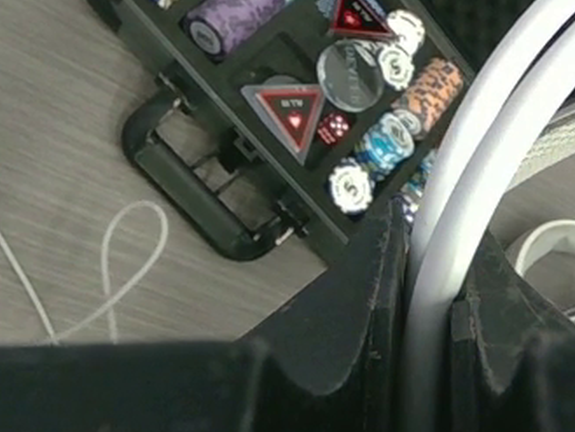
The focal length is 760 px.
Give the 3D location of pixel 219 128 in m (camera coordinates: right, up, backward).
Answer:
(-0.047, 0.064, -0.562)

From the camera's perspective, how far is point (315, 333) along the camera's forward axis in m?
0.084

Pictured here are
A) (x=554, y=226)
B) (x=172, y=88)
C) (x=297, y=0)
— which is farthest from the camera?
(x=554, y=226)

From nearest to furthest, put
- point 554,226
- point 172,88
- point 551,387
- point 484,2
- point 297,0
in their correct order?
point 551,387
point 172,88
point 297,0
point 484,2
point 554,226

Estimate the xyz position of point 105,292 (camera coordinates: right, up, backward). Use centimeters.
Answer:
(-11.7, -4.9, -54.1)

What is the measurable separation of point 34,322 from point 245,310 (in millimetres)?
143

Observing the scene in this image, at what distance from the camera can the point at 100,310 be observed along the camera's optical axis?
0.538 m

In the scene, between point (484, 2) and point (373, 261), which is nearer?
point (373, 261)

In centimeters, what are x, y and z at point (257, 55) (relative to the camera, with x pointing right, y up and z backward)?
(-2.1, 12.1, -57.1)

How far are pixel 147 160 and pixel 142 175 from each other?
0.062ft

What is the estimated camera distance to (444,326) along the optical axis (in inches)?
3.81

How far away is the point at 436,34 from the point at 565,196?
0.837ft

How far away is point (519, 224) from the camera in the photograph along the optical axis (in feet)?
2.432

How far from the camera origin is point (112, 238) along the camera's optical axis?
21.64 inches

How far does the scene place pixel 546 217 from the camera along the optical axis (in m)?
0.763

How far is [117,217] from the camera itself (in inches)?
21.79

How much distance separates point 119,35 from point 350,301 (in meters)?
0.512

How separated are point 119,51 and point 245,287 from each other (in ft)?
0.643

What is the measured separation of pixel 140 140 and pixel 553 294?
0.439 meters

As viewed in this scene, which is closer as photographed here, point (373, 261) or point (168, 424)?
point (168, 424)

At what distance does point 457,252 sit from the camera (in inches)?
3.87

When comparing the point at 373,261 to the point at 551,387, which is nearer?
the point at 551,387

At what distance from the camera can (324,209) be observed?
0.573 metres
